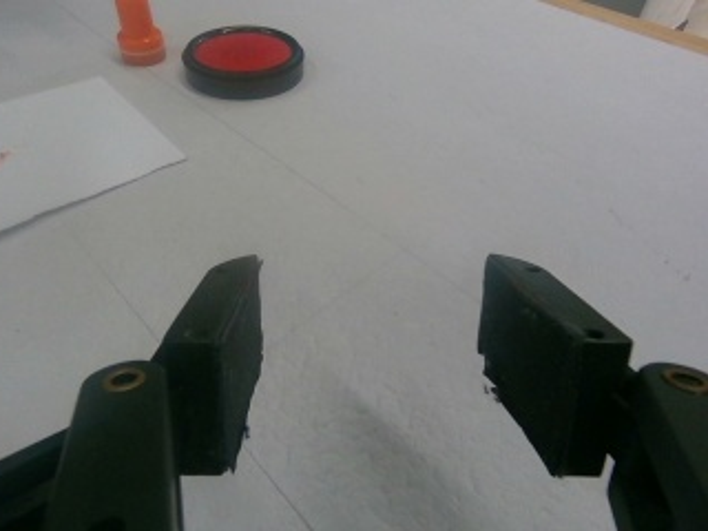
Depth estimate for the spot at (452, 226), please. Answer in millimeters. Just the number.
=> 199
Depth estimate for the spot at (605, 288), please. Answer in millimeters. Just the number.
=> 181
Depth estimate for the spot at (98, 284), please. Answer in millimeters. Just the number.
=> 165
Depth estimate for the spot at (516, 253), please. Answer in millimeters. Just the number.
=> 191
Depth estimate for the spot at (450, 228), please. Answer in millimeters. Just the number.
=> 198
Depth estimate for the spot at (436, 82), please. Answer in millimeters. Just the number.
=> 285
